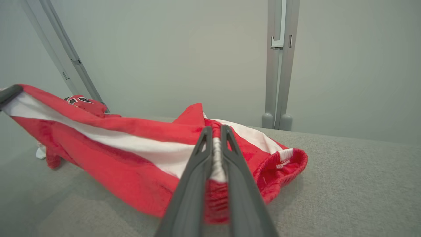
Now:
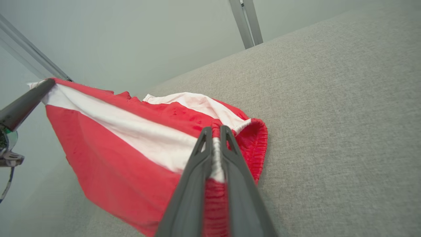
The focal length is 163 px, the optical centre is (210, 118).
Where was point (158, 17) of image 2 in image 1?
[189, 45]
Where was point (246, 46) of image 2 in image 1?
[266, 109]
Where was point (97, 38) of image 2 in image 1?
[121, 37]
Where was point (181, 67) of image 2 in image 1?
[193, 99]
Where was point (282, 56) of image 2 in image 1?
[311, 194]
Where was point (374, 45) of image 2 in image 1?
out of view
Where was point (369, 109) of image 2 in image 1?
out of view
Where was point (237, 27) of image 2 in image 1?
[266, 87]
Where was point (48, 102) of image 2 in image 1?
moved
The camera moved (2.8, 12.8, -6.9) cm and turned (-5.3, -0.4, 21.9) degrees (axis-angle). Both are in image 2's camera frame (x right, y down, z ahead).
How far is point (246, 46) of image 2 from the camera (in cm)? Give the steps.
Match in image 1: (266, 109)
Lens distortion: small
Corrected for the turn = (266, 109) rotated by (5.3, 0.4, -21.9) degrees = (258, 73)
Parallax in y = 73 − 46 = 27 px
Pixels from centre = 73 − 118 = -45 px
Depth = (focal length × move down − pixels from centre × move ahead) ÷ parallax = (163 × 12.8 − (-45) × (-6.9)) ÷ 27 = (2086.4 − 310.5) ÷ 27 = 1775.9 ÷ 27 = 65.8 cm
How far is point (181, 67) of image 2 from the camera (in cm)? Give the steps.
Match in image 1: (193, 99)
Lens distortion: small
Corrected for the turn = (193, 99) rotated by (5.3, 0.4, -21.9) degrees = (185, 92)
Parallax in y = 92 − 67 = 25 px
Pixels from centre = 92 − 118 = -26 px
Depth = (focal length × move down − pixels from centre × move ahead) ÷ parallax = (163 × 12.8 − (-26) × (-6.9)) ÷ 25 = (2086.4 − 179.4) ÷ 25 = 1907 ÷ 25 = 76.3 cm
